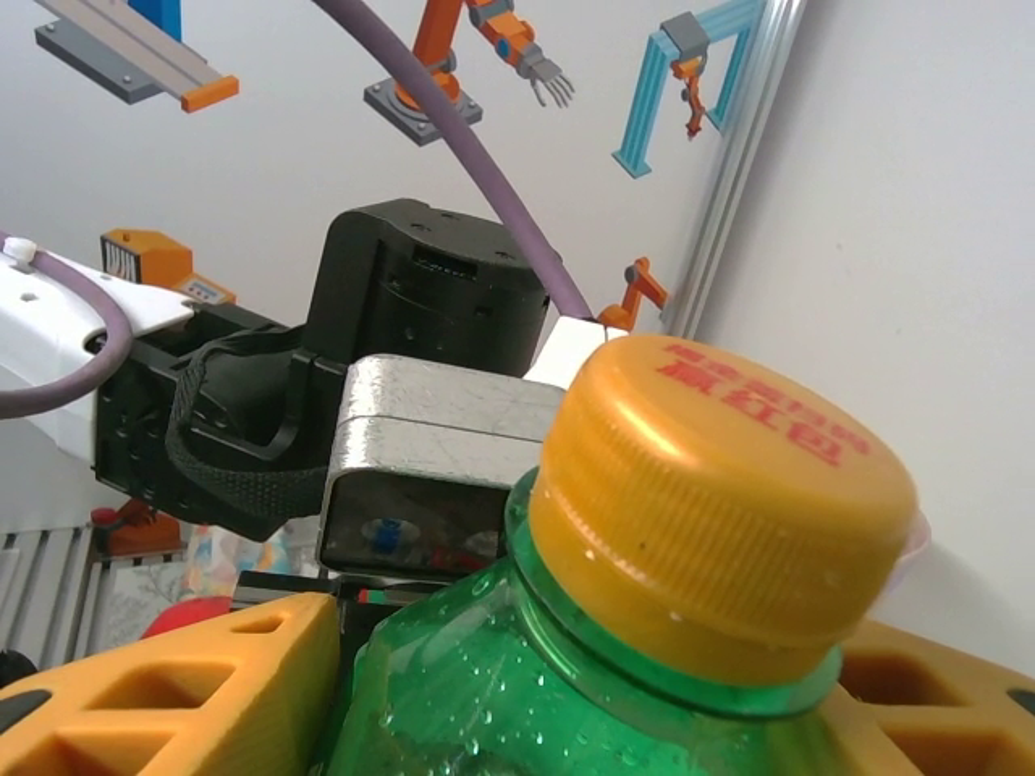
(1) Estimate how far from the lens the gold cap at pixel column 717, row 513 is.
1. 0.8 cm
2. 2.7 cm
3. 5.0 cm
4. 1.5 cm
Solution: 3
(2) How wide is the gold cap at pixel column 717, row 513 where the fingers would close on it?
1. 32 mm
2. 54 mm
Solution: 1
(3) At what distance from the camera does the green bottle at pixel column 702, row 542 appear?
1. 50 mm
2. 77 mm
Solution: 1
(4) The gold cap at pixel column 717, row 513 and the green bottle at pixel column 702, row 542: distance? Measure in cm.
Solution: 0.3 cm
